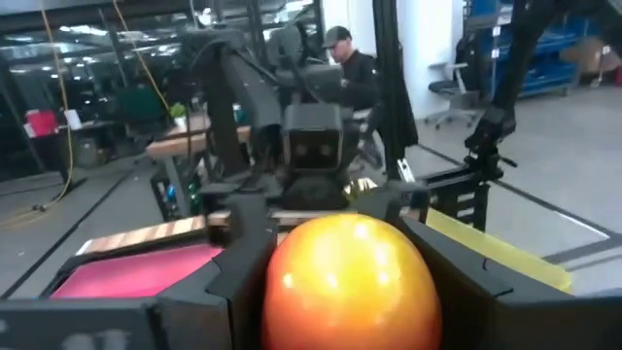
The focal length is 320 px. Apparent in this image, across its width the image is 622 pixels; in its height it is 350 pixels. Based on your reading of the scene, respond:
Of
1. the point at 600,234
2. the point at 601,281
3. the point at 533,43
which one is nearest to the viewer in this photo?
the point at 533,43

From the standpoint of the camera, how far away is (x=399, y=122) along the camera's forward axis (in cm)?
66.5

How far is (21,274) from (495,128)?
3.061m

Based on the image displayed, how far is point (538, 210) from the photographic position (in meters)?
2.100

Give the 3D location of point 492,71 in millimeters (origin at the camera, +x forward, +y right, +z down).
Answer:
(3851, 2211, -1314)

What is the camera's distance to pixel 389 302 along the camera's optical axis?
68 mm

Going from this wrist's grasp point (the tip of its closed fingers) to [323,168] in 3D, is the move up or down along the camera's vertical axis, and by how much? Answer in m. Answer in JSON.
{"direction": "up", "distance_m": 0.027}

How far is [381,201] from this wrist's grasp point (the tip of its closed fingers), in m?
0.132

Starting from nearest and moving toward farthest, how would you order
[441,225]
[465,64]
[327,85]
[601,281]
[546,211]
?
[327,85]
[441,225]
[601,281]
[546,211]
[465,64]

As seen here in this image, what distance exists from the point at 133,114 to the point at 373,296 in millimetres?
4242

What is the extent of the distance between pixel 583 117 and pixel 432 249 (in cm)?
488.7

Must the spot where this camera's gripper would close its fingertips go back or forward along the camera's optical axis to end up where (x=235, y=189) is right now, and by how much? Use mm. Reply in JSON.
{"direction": "forward", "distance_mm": 149}

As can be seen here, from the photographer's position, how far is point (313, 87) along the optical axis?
300 mm

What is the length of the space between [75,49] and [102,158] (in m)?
1.353

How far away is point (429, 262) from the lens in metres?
0.085

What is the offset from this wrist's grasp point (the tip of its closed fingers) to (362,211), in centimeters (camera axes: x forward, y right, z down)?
(12.5, 2.6, 0.6)

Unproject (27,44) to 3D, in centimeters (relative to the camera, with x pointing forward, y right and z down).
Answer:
(354.9, -324.8, -152.1)

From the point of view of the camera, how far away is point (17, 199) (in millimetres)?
3703

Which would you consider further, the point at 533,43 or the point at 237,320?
the point at 533,43

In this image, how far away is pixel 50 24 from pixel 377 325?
4.896 m

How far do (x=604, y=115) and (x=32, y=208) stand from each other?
6590 mm

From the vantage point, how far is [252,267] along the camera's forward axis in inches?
3.01

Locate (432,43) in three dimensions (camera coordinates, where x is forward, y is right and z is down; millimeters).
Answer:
(3804, 1458, -1638)

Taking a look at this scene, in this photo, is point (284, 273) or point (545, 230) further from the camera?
point (545, 230)

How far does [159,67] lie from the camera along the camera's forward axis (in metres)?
3.922

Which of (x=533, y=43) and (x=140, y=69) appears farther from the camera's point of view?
(x=140, y=69)

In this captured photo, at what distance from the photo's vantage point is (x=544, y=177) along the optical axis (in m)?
2.521
